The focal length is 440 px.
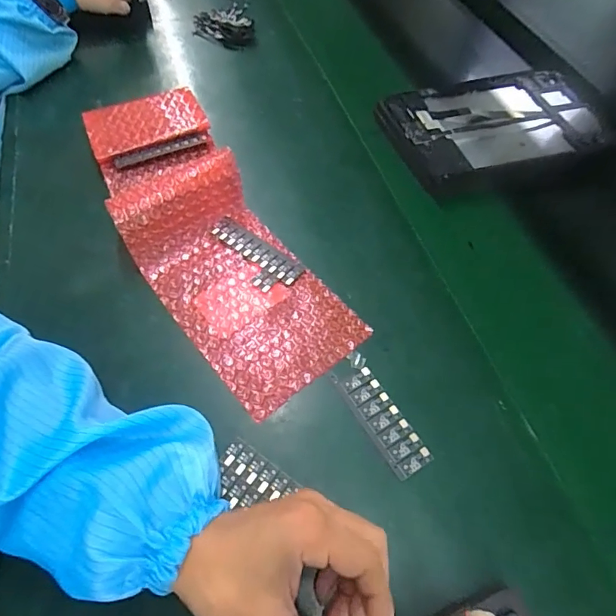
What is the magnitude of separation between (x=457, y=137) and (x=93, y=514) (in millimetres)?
472

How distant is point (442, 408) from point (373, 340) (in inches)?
2.92

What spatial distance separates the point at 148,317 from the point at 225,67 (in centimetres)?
41.2

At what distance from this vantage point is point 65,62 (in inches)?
21.78

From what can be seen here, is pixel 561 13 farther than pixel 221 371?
Yes

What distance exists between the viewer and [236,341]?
355 millimetres

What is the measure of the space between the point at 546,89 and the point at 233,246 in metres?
0.440

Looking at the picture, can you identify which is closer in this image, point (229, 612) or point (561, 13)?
point (229, 612)

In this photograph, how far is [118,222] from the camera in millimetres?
373

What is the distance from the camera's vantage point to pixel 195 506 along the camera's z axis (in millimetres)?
246

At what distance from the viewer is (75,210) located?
43.4cm

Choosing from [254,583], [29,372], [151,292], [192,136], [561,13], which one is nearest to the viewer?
[254,583]

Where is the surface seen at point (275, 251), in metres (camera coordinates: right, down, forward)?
(-0.029, -0.051, 0.401)

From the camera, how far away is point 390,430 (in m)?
0.319

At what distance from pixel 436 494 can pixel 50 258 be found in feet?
1.282

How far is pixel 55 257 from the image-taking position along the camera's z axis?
16.32 inches

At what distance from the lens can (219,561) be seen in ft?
0.719

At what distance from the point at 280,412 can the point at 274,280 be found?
0.117m

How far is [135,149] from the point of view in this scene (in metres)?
0.456

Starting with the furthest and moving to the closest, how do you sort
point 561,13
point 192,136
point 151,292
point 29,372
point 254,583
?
point 561,13 > point 192,136 > point 151,292 > point 29,372 > point 254,583

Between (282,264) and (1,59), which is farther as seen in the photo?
(1,59)

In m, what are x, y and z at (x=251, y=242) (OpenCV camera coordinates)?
(-0.053, -0.060, 0.405)

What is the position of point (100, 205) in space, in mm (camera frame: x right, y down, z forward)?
(-206, -101, 434)
